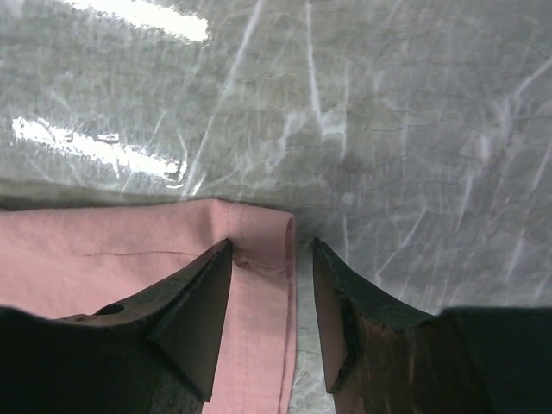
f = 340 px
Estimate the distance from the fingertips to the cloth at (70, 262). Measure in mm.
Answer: 93
